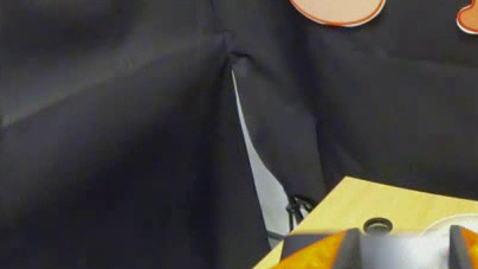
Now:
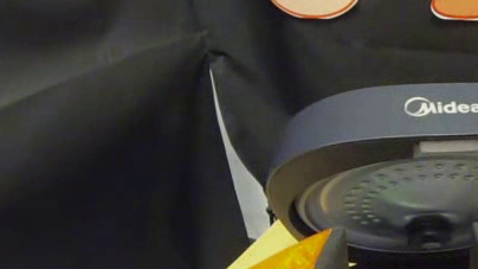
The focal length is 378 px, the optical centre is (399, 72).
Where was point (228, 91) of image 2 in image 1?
[251, 92]
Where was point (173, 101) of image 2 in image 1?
[194, 104]
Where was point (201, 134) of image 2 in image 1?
[223, 135]
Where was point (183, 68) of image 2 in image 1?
[205, 70]
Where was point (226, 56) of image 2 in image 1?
[248, 57]
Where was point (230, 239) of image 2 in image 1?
[250, 242]
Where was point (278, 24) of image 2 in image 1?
[301, 27]
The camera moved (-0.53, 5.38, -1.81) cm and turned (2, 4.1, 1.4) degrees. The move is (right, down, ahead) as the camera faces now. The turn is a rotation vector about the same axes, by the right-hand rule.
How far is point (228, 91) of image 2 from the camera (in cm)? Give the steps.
Match in image 1: (251, 92)
Lens distortion: too large to triangulate
Depth by eye ≈ 106.5 cm
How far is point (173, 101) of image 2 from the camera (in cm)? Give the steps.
Match in image 1: (194, 104)
Lens distortion: too large to triangulate
Depth by eye ≈ 88.2 cm
